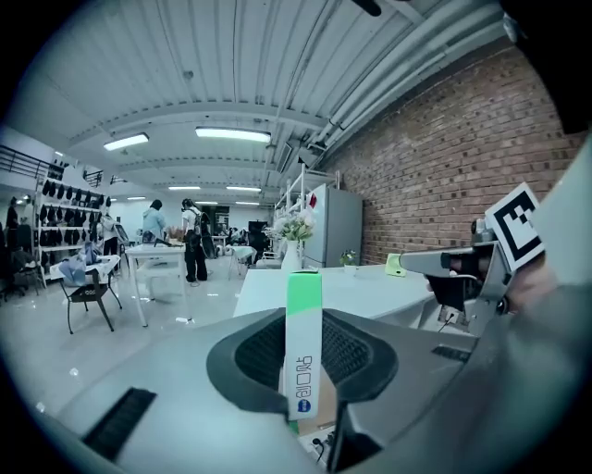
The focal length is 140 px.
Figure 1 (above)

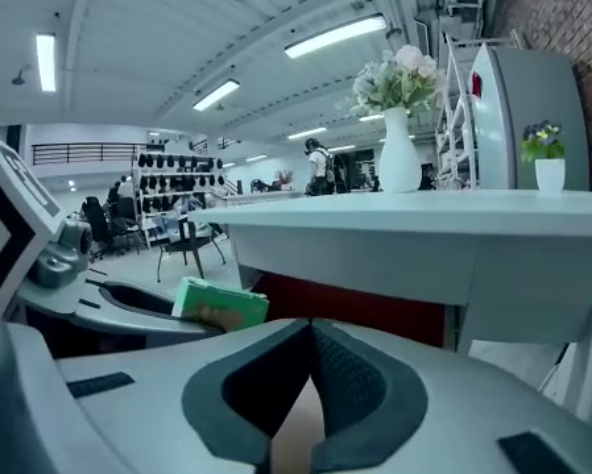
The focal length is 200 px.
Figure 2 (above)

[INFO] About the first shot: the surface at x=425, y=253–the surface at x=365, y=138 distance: 2.03 m
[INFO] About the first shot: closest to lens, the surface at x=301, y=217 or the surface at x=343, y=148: The surface at x=301, y=217
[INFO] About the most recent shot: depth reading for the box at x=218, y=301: 0.15 m
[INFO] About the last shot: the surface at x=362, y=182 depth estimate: 4.25 m
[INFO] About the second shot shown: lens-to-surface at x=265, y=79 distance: 2.92 m
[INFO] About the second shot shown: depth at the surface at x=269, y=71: 2.69 m
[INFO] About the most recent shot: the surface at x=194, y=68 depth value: 2.30 m
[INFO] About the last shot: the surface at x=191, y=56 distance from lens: 2.02 m
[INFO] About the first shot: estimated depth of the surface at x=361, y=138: 1.58 m
